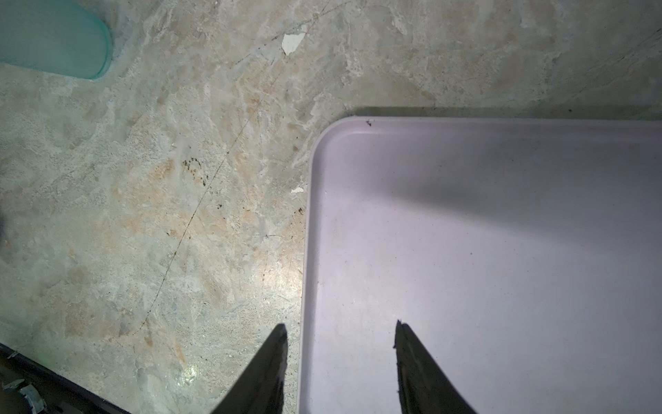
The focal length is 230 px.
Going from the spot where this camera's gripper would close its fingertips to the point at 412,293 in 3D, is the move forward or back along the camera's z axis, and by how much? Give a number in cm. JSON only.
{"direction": "forward", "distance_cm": 8.7}

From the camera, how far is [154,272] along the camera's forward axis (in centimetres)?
24.4

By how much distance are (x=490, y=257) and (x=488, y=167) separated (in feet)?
0.196

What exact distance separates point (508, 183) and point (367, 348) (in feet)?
0.524

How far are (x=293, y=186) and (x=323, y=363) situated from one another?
0.147 metres

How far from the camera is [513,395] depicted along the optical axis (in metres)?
0.171

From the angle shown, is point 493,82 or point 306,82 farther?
point 306,82

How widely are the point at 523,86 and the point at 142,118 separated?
0.326 meters

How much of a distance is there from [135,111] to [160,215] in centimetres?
9.9

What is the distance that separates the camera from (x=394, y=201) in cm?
17.8

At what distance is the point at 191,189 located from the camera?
22.4cm

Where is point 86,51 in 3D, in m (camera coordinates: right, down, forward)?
(-0.231, -0.130, 0.213)

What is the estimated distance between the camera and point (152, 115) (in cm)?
22.7

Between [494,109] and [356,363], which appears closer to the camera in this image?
[494,109]

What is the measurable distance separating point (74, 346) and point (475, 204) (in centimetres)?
46.4

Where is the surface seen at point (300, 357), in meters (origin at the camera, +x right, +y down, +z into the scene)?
(-0.034, 0.124, 0.200)

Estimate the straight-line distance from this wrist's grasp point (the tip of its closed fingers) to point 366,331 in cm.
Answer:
11.3

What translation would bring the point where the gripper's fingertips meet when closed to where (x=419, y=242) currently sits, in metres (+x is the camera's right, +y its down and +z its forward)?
(0.062, -0.023, 0.082)

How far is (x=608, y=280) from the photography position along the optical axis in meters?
0.151

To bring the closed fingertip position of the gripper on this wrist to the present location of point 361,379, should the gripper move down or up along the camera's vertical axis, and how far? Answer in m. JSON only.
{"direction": "down", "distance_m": 0.090}

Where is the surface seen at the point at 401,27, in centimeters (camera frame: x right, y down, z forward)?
(4.5, -12.0, 16.9)

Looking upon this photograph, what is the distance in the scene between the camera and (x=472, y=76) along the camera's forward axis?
0.161 metres

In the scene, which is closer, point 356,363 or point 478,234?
point 478,234

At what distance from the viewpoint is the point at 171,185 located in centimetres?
22.9

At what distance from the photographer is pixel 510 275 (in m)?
0.164
